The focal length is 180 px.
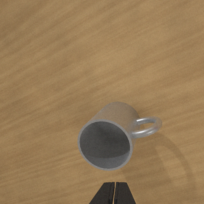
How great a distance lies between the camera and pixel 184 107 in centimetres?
24.9

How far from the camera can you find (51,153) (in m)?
0.351

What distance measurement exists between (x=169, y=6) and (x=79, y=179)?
0.323 meters

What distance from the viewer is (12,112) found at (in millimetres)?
351

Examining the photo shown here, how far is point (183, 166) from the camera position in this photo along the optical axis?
0.896 ft

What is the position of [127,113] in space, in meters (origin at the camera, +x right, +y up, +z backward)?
(0.037, -0.016, -0.245)

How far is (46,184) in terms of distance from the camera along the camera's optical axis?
0.376m

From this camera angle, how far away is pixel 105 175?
0.326 m

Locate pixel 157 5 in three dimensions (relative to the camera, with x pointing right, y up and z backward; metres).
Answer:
(0.073, 0.126, -0.227)

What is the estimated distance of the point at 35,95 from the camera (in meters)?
0.326

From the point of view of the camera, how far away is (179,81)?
0.794ft

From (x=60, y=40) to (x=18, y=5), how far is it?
81 millimetres

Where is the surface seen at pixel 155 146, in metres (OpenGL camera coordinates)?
(0.087, -0.072, -0.280)

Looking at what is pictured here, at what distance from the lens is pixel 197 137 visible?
0.832 feet
